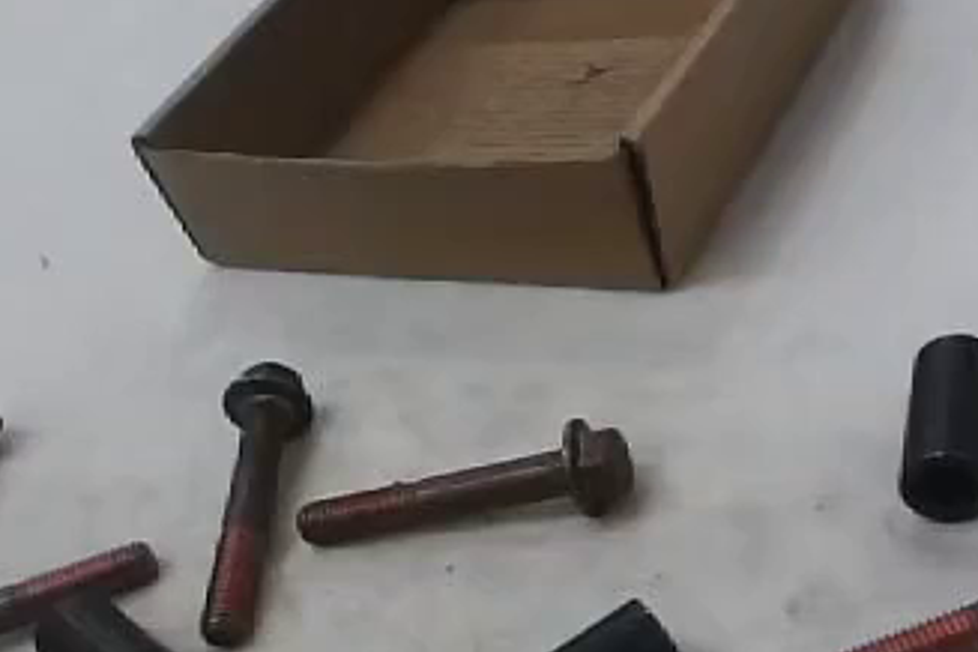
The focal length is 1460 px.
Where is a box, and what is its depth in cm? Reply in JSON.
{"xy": [500, 85], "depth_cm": 43.6}
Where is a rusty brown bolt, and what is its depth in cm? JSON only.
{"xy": [267, 402], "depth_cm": 34.0}
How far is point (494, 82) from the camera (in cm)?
43.9
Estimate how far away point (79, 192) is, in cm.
46.6
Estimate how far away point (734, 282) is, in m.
0.343
